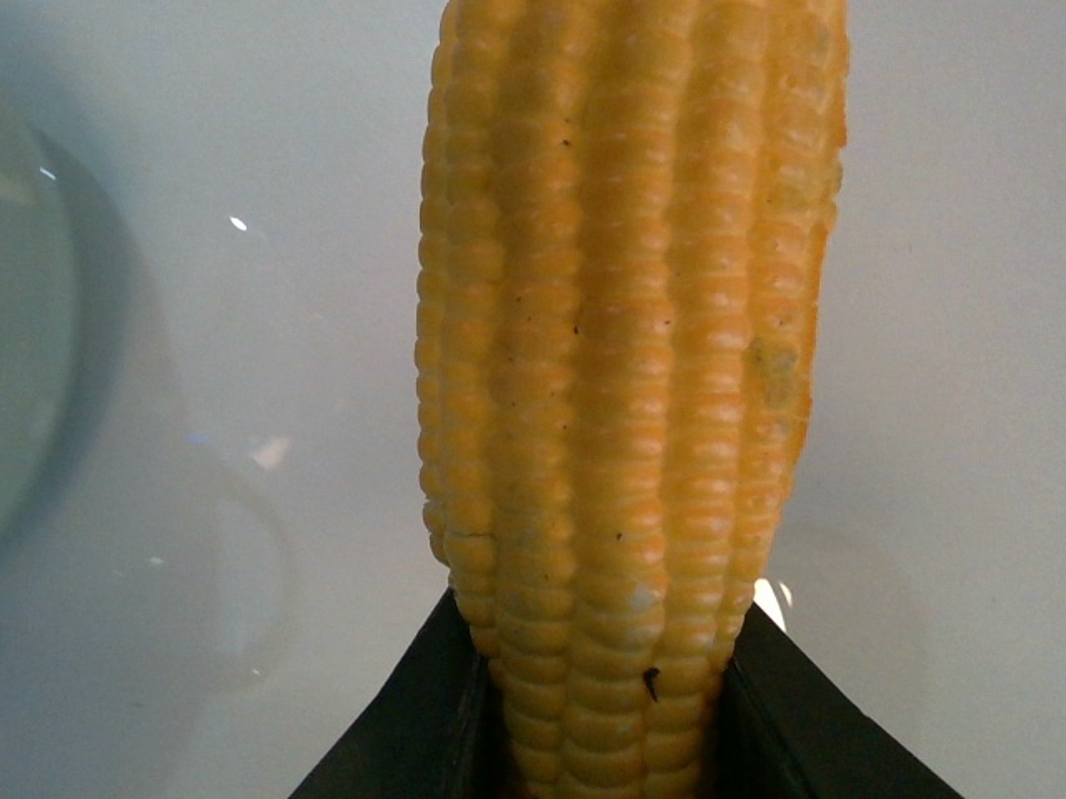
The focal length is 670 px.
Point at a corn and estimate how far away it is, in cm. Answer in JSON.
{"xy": [630, 178], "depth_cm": 6.3}
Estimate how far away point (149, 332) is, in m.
0.249
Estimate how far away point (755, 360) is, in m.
0.066
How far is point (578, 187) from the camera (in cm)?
6.4
